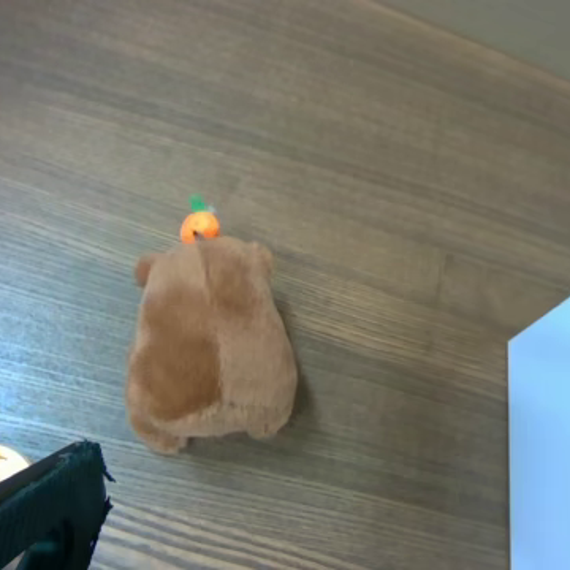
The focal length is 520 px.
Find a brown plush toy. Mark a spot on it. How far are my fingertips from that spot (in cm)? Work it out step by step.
Where the fingertips would meet: at (349, 468), depth ≈ 9.5 cm
Brown plush toy: at (211, 387), depth ≈ 22.0 cm
Ahead = object depth - fingertip depth = 22.0 - 9.5 = 12.5 cm
Right of the fingertips ≈ -6.0 cm
Down from the fingertips ≈ 0.9 cm
Total distance = √(ahead² + right² + down²) = √(12.5² + (-6.0)² + 0.9²) = 13.9 cm
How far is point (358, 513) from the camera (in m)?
0.283
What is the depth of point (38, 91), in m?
0.361
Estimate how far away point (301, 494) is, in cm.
28.0
